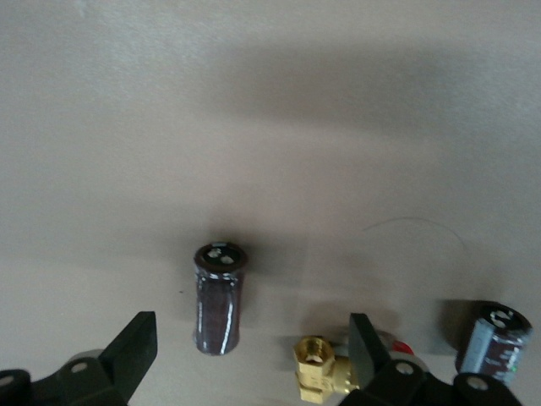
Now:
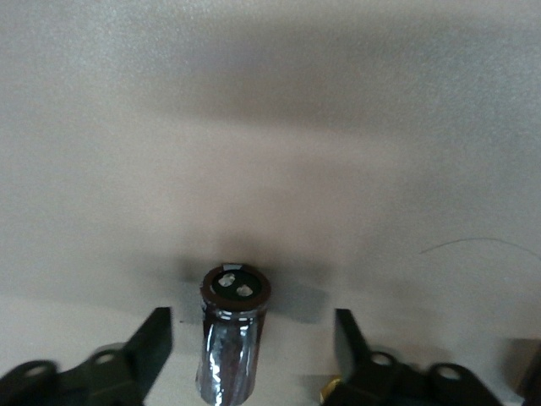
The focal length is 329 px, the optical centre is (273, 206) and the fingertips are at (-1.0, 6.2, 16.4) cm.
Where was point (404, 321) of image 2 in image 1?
[356, 287]
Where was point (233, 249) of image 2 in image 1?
[219, 229]
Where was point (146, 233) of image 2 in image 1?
[146, 215]
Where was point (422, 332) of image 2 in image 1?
[371, 296]
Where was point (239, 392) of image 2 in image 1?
[227, 342]
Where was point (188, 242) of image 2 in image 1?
[183, 224]
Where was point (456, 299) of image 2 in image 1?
[396, 267]
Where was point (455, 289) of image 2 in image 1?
[394, 260]
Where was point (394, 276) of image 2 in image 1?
[344, 249]
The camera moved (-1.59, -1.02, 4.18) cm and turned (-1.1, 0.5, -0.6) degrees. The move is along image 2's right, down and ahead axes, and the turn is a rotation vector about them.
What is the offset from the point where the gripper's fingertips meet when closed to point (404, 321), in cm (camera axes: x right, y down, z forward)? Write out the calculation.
Match in image 1: (356, 287)
Lens distortion: small
Without the rotation = (356, 287) rotated by (1.1, -0.5, 0.6) degrees = (352, 281)
Shift in x = 352 − 404 = -52 px
Pixels from centre = 352 − 273 = 79 px
Depth = (focal length × move right − pixels from centre × move ahead) ÷ shift = (329 × (-1.59) − 79 × 4.18) ÷ (-52) = (-523.11 − 330.22) ÷ (-52) = -853.33 ÷ (-52) = 16.4 cm
Right of the camera = (x − centre x) × depth ÷ focal length = (404 − 273) × 16.4 ÷ 329 = 6.5 cm
Down from the camera = (y − centre y) × depth ÷ focal length = (321 − 206) × 16.4 ÷ 329 = 5.7 cm
Offset = (right, down, depth) − fingertips = (6.5, 5.7, 16.4) − (-1.0, 6.2, 16.4) = (7.5, -0.5, 0.0) cm
Between the fingers? no
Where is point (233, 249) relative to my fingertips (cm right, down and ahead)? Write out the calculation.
Match in image 1: (219, 229)
Lens distortion: small
Without the rotation = (219, 229) rotated by (1.1, -0.5, 0.6) degrees = (216, 222)
Shift in y = 222 − 249 = -27 px
Pixels from centre = 222 − 206 = 16 px
Depth = (focal length × move down − pixels from centre × move ahead) ÷ shift = (329 × (-1.02) − 16 × 4.18) ÷ (-27) = (-335.58 − 66.88) ÷ (-27) = -402.46 ÷ (-27) = 14.9 cm
Right of the camera = (x − centre x) × depth ÷ focal length = (233 − 273) × 14.9 ÷ 329 = -1.8 cm
Down from the camera = (y − centre y) × depth ÷ focal length = (249 − 206) × 14.9 ÷ 329 = 1.9 cm
Offset = (right, down, depth) − fingertips = (-1.8, 1.9, 14.9) − (-1.0, 6.2, 16.4) = (-0.8, -4.3, -1.5) cm
Between the fingers? no
